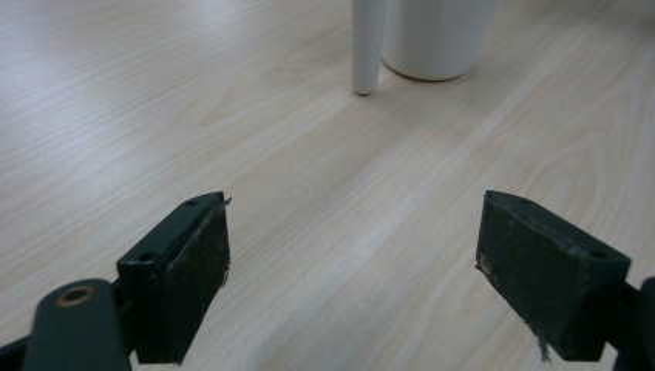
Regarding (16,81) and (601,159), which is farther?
(16,81)

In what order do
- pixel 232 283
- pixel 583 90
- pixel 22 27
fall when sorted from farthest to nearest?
pixel 22 27
pixel 583 90
pixel 232 283

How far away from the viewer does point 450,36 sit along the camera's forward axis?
21.5cm

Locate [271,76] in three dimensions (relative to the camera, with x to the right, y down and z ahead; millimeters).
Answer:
(-41, -80, 245)

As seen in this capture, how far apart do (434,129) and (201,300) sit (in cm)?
16.9

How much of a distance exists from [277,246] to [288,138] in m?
0.074

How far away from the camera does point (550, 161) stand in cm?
18.6

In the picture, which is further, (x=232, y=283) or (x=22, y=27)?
(x=22, y=27)

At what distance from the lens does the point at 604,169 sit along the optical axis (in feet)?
0.600

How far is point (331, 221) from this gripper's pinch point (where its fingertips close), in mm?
50

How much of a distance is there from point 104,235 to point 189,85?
12.4 cm

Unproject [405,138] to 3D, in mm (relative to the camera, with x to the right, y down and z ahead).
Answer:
(46, -28, 200)

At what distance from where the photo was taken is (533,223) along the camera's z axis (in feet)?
0.249

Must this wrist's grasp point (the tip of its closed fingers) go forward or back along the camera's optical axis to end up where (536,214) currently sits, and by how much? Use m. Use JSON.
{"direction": "back", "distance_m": 0.034}

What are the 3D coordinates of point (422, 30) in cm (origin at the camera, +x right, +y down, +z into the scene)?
(5.9, -9.8, 20.9)

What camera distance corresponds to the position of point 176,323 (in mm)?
68

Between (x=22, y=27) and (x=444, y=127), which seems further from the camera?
(x=22, y=27)

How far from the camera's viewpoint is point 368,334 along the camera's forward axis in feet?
0.420

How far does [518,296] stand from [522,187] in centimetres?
11.2

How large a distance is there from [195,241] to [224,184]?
105 mm

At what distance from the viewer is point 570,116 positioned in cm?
21.2

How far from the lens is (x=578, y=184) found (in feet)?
0.575

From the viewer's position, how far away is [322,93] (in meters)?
0.230

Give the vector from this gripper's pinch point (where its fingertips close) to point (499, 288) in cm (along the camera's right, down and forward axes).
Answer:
(3.6, 2.0, -2.5)

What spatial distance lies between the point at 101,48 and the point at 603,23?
43.2 centimetres

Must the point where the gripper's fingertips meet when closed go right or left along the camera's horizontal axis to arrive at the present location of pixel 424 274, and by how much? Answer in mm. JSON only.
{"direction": "right", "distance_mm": 32}

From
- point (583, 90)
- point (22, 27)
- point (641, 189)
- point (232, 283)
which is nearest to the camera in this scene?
point (232, 283)
